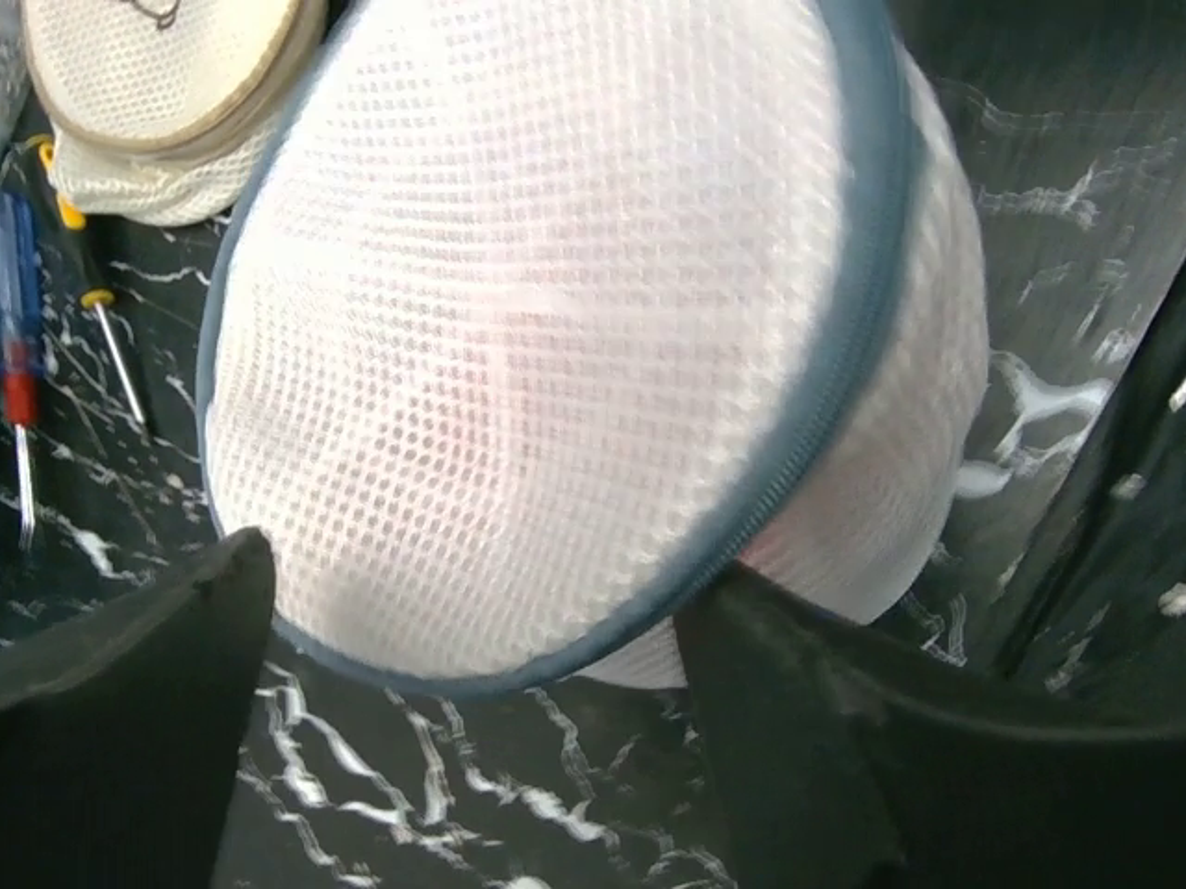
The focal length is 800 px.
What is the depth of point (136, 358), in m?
0.381
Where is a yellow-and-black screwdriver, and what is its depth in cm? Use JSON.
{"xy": [95, 297], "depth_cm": 37.4}
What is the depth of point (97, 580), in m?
0.397
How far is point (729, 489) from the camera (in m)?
0.113
